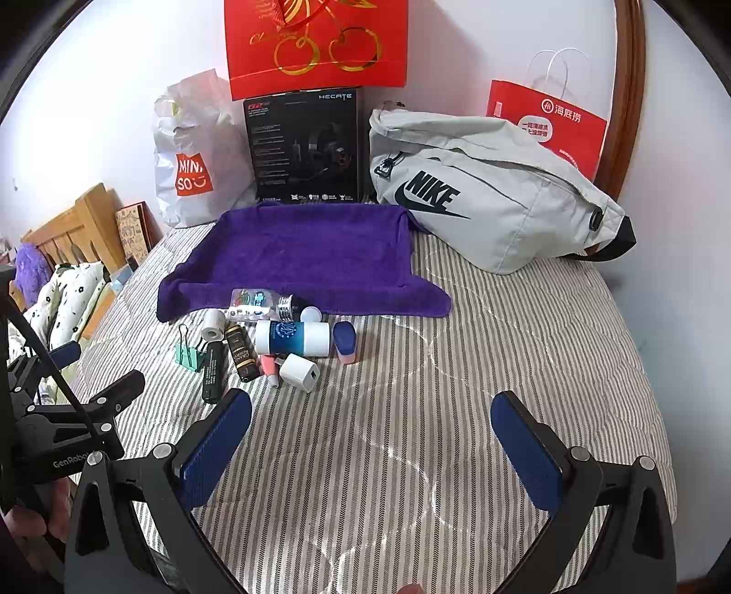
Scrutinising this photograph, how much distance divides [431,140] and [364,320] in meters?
0.30

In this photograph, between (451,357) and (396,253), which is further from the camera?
(396,253)

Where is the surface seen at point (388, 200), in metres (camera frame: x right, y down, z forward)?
(0.029, -0.192, 0.465)

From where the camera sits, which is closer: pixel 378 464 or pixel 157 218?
pixel 378 464

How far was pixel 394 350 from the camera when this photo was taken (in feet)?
0.98

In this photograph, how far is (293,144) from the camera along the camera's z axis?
0.43 metres

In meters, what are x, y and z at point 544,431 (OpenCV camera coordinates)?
(0.057, 0.039, 0.073)

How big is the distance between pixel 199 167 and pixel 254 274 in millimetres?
241

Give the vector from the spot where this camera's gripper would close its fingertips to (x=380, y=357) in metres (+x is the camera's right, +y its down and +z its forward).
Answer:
(0.008, 0.012, 0.164)

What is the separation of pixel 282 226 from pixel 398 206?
20.1 cm

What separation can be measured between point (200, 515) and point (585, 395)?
42.2 cm

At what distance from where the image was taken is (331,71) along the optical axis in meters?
0.33

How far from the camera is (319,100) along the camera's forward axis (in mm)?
365

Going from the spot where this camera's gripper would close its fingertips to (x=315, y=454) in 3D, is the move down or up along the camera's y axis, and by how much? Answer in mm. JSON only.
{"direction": "down", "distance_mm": 90}

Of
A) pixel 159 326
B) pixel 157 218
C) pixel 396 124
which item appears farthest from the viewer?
pixel 157 218

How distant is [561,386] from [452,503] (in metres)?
0.18

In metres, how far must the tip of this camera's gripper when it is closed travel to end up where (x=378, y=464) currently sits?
0.13

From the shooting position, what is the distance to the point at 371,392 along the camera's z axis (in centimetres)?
26.5

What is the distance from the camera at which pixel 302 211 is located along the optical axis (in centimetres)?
44.9

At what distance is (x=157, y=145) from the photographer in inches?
13.87

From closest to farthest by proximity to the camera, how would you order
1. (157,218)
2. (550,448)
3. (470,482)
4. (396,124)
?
(550,448), (470,482), (396,124), (157,218)

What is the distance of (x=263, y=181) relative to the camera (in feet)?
1.60

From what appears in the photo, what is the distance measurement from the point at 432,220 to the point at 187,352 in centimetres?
38.2

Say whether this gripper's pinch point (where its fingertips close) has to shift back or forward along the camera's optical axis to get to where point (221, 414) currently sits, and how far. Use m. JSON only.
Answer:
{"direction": "back", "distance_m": 0.045}

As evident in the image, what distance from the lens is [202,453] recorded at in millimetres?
66

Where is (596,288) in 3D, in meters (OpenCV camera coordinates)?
(0.390, -0.039, 0.372)

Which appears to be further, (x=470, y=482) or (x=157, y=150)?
(x=157, y=150)
